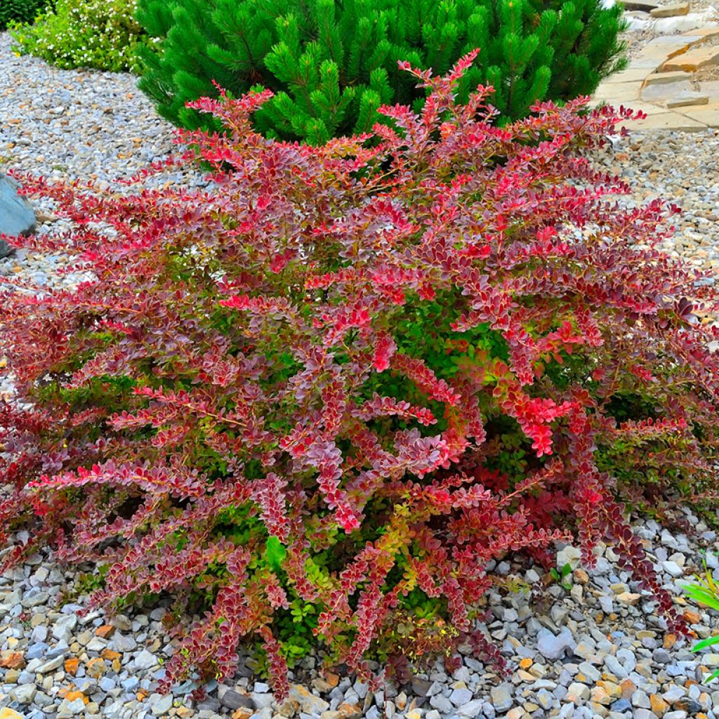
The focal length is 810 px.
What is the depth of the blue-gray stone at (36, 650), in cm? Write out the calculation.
Opposite edges: (26, 651), (46, 651)
Actual size ≈ 4.9 cm
Size in the image = 46 − 26 = 20 px
Depth = focal length × actual size / size in the image = 810 × 4.9 / 20 = 198.5 cm
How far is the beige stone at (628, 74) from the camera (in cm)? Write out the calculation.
Opposite edges: (606, 82), (655, 68)
Actual size ≈ 48.3 cm
Size in the image = √((655 − 606)² + (82 − 68)²) = 51 px
Depth = focal length × actual size / size in the image = 810 × 48.3 / 51 = 767.1 cm
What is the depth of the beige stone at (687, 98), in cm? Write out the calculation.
Opposite edges: (665, 102), (708, 97)
Actual size ≈ 33.8 cm
Size in the image = √((708 − 665)² + (102 − 97)²) = 43 px
Depth = focal length × actual size / size in the image = 810 × 33.8 / 43 = 636.7 cm
